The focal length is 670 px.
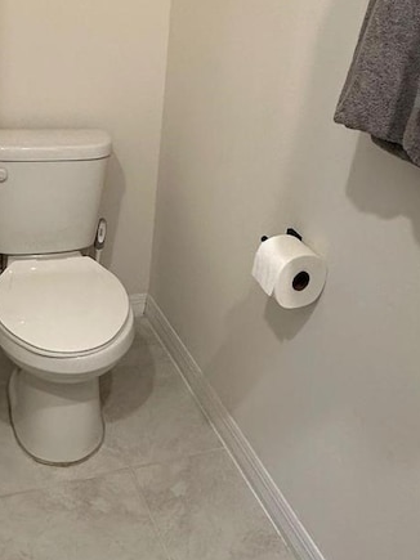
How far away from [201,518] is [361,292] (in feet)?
2.60

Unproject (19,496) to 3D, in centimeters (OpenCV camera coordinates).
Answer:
(-48, 54, 180)

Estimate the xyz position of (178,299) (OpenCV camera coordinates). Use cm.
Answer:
(-11, 6, 230)

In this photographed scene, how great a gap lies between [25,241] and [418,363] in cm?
123

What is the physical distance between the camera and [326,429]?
1.55m

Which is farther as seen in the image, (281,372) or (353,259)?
(281,372)

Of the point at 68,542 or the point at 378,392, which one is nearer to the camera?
the point at 378,392

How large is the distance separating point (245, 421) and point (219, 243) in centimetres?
49

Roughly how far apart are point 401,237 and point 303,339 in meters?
0.44

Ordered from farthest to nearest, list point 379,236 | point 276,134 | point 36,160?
point 36,160 > point 276,134 > point 379,236

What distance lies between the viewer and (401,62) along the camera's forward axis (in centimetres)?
99

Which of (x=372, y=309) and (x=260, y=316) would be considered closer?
(x=372, y=309)

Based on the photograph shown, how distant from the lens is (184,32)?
1.98 meters

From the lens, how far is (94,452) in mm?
1958

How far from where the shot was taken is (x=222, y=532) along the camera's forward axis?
1768 millimetres

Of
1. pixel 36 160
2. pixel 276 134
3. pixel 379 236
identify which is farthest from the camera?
pixel 36 160

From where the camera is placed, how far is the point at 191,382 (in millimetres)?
2233

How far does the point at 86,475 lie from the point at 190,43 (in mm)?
1265

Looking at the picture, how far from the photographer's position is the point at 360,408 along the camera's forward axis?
142 cm

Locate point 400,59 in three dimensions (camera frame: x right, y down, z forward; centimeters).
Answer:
(30, -34, 99)

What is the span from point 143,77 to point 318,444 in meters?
1.26

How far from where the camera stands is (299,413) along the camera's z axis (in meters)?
1.64

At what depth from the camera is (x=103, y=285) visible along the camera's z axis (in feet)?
6.31
